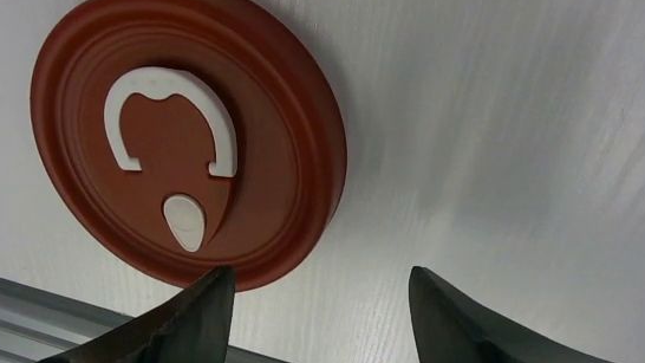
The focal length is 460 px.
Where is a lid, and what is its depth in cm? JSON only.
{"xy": [188, 129], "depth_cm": 15.3}
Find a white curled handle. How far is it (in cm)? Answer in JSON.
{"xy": [157, 83], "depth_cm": 14.7}
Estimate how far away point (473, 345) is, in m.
0.088
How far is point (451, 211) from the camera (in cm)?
16.6
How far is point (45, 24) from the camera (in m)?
0.165
